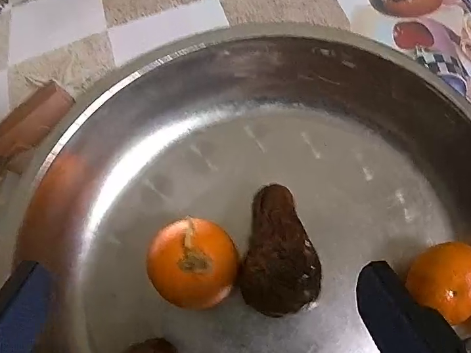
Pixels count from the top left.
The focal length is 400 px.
> What would you say the width of the wrinkled dark fruit at pixel 281,264 is? Reply in plain English.
My estimate is 27 mm.
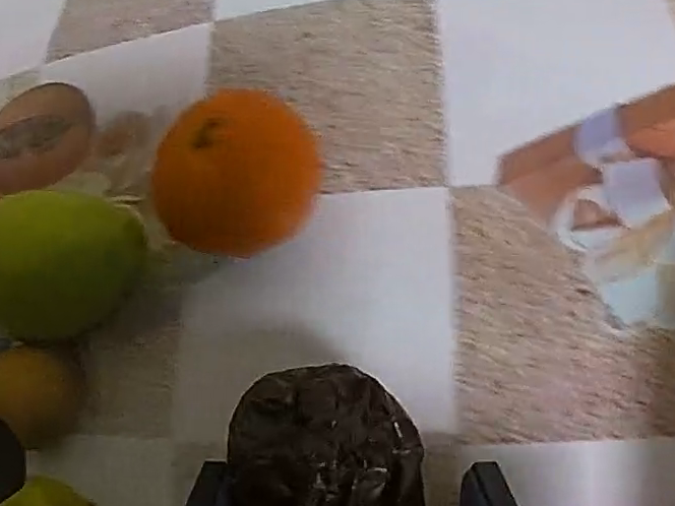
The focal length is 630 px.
> What would you say the width of the orange at pixel 237,164 is? Reply in plain English.
My estimate is 37 mm.
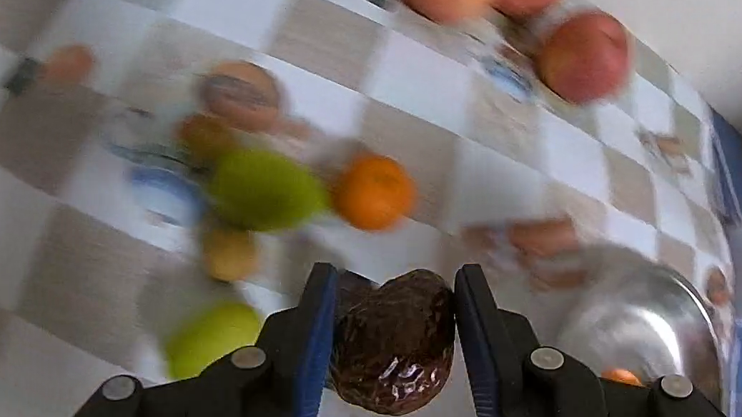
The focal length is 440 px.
> What would you say the width of the green fruit at pixel 259,191 is? Reply in plain English.
My estimate is 36 mm.
